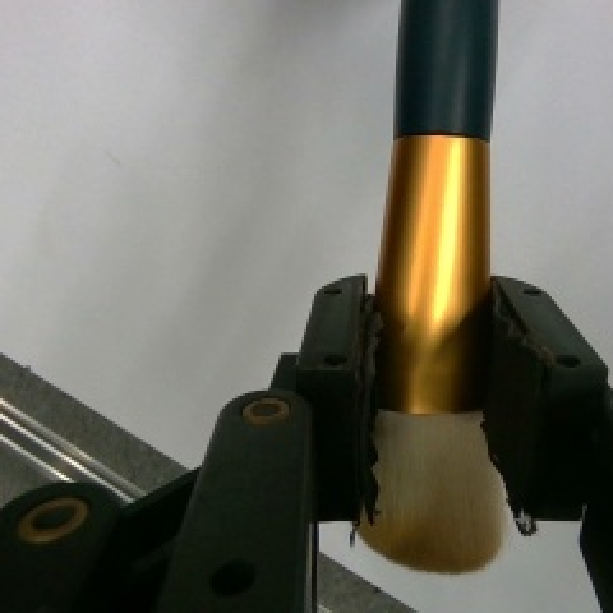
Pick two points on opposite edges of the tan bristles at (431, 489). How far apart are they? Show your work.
Real size ≈ 2.6 cm
Edge pixels: (431, 415), (431, 570)
Size in pixels = 570 − 415 = 155 px
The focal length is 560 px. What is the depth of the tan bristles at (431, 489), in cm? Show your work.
Depth = focal length × real size ÷ size in pixels = 560 × 2.6 ÷ 155 = 9.4 cm
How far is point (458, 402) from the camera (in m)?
0.096
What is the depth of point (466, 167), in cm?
9.8
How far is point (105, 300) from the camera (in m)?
0.268
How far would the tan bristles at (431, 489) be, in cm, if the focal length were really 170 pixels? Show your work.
Depth = focal length × real size ÷ size in pixels = 170 × 2.6 ÷ 155 = 2.9 cm
